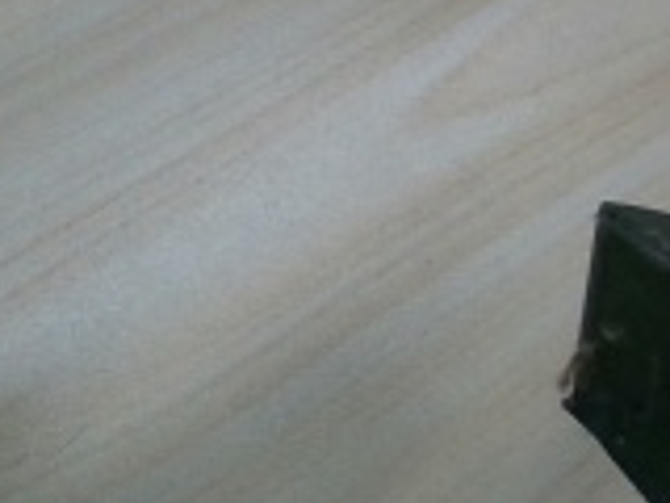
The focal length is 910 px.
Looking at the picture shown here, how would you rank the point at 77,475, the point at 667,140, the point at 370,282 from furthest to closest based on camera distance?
1. the point at 667,140
2. the point at 370,282
3. the point at 77,475

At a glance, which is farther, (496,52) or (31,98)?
(496,52)

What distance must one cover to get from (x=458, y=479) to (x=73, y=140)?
7.2cm

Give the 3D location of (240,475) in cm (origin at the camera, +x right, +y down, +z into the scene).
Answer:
(-1.2, 2.9, 11.8)

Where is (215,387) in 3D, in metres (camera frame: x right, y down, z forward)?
(-0.016, 0.018, 0.122)

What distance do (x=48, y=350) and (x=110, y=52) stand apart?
4.9 centimetres

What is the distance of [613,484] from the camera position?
130 mm

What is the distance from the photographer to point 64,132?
13.2cm

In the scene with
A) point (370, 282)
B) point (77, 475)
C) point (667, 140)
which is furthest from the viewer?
point (667, 140)

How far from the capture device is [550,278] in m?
0.140

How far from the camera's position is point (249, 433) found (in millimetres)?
121

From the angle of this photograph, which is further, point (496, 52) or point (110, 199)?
point (496, 52)

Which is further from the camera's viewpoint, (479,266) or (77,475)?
(479,266)

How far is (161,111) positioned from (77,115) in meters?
0.013

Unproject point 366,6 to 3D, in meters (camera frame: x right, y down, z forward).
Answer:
(0.005, -0.041, 0.154)

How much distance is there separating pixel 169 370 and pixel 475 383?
0.137ft

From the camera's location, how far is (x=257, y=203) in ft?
0.441

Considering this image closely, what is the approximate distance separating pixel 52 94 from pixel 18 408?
49 mm

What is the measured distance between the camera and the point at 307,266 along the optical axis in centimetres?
13.2

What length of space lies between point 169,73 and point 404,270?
0.047 metres

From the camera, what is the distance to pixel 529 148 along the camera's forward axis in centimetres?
14.9

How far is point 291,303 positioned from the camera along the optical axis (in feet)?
0.424

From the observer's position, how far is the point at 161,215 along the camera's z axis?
13.0 cm
